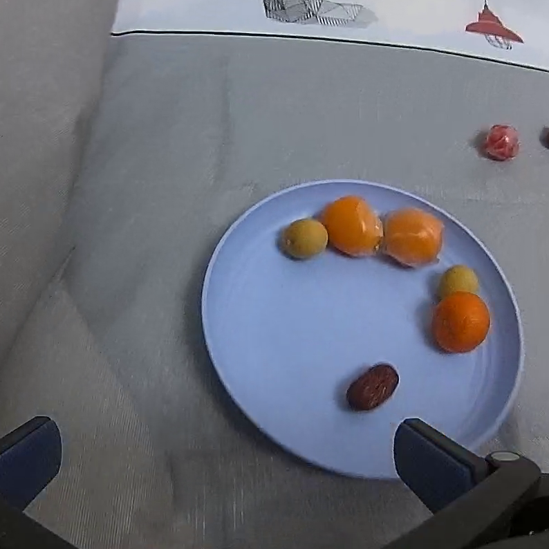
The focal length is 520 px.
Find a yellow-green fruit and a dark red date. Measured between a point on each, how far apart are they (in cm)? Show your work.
Yellow-green fruit: pixel (306, 239), depth ~ 32.2 cm
Dark red date: pixel (373, 387), depth ~ 27.1 cm
Difference across the image ~ 9.1 cm
Depth difference = 32.2 - 27.1 = 5.1 cm
Straight-line distance = sqrt(difference across the image**2 + depth difference**2) = sqrt(9.1**2 + 5.1**2) = 10.4 cm
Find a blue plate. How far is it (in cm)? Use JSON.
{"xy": [279, 333], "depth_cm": 30.4}
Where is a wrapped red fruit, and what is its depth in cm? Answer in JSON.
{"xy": [501, 142], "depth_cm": 38.5}
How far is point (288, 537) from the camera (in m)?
0.250
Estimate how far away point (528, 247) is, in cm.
35.0
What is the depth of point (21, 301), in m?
0.233
